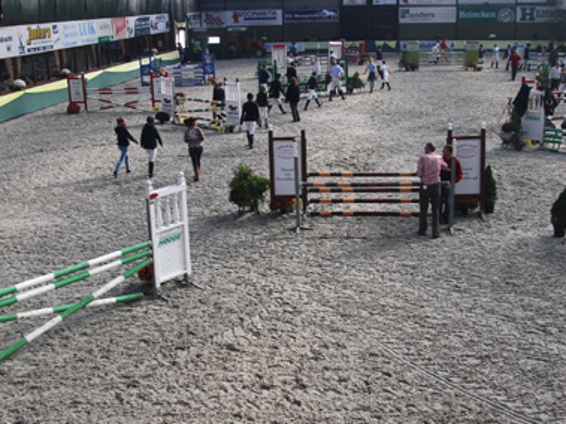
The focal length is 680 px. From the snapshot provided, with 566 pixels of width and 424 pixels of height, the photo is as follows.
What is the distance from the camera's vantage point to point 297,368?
8078mm

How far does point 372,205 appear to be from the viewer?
1442cm

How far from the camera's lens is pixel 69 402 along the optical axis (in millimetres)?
7564

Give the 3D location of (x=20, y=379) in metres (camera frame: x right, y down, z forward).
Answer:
(-3.02, 1.93, 8.10)

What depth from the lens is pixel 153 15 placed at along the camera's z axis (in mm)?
45816

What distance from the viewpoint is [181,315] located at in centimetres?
963

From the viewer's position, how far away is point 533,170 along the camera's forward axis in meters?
17.0

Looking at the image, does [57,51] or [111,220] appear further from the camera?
[57,51]

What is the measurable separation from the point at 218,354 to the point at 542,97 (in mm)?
15367

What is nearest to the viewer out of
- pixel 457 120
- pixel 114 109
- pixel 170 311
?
pixel 170 311

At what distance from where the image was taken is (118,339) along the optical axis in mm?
9015

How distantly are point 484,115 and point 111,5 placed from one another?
23756 mm

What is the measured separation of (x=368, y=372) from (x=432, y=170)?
555cm

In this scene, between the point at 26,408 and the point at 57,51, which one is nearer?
the point at 26,408

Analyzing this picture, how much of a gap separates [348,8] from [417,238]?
147 feet

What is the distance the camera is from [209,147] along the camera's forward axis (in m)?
20.8

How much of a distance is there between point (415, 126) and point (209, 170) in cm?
845

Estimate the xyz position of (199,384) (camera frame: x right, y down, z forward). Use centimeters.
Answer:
(-94, 195, 782)

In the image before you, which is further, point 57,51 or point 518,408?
point 57,51

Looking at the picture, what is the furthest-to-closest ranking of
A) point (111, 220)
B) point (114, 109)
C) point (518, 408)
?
1. point (114, 109)
2. point (111, 220)
3. point (518, 408)

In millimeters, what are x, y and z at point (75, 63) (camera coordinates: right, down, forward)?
(-10661, -7668, 35589)

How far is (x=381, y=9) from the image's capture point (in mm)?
53720

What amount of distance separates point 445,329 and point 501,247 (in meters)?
3.52
